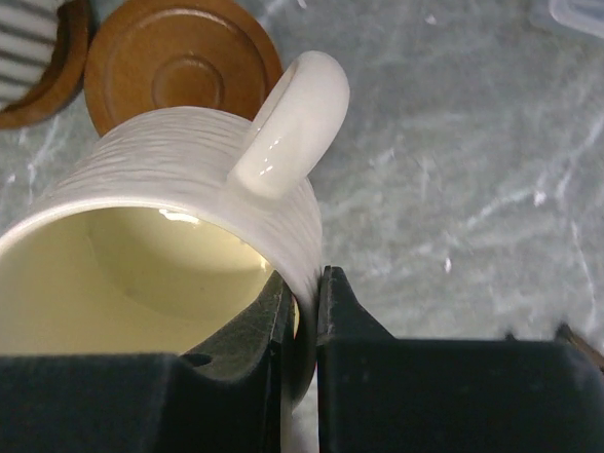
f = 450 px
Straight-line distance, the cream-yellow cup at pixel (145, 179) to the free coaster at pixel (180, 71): 0.16 m.
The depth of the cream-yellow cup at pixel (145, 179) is 0.11 m.
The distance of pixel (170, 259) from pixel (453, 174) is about 0.18 m.
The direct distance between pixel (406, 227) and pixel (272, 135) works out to 0.19 m.
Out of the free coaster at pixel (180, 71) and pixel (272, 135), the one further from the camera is the free coaster at pixel (180, 71).
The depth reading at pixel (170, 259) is 0.19 m.
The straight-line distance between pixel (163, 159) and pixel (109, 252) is 0.08 m.
